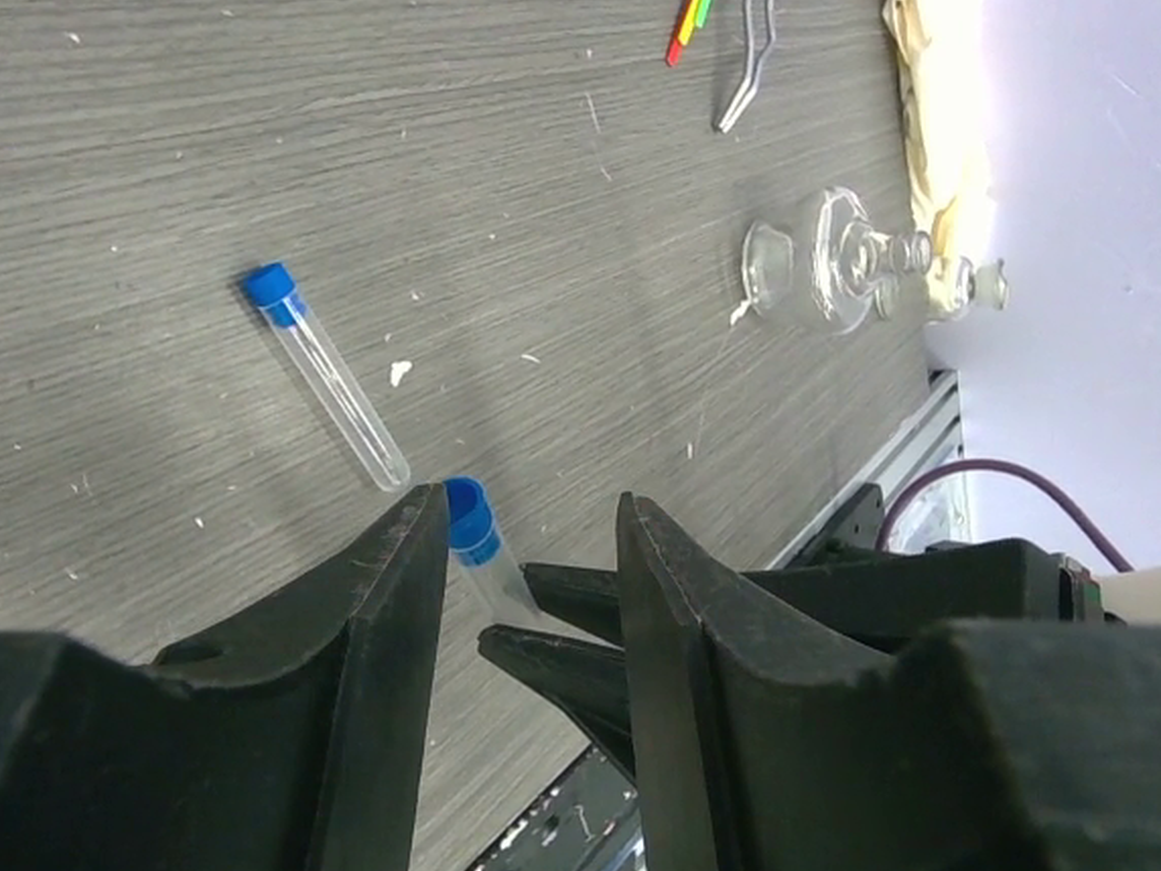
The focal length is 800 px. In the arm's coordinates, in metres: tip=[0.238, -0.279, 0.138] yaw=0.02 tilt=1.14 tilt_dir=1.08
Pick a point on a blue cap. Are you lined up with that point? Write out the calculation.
Blue cap: pixel (473, 541)
Where the gripper would land if lowered straight down: (229, 478)
Offset right in the picture ≈ 0.006 m
Offset up in the picture ≈ -0.009 m
Picture right, in the arm's axes = (cos(yaw), sin(yaw)) = (cos(0.02), sin(0.02)) = (1.000, 0.020)
Picture up, in the arm's axes = (-sin(yaw), cos(yaw)) = (-0.020, 1.000)
Move = offset right × picture right + offset up × picture up = 0.006 × (1.000, 0.020) + (-0.009) × (-0.020, 1.000) = (0.006, -0.009) m
Target = tip + move = (0.238, -0.279) + (0.006, -0.009) = (0.244, -0.288) m
Distance to move = √(0.006² + (-0.009)²) = 0.011 m
Lined up (within 0.02 m)? 0.011 < 0.02, so yes
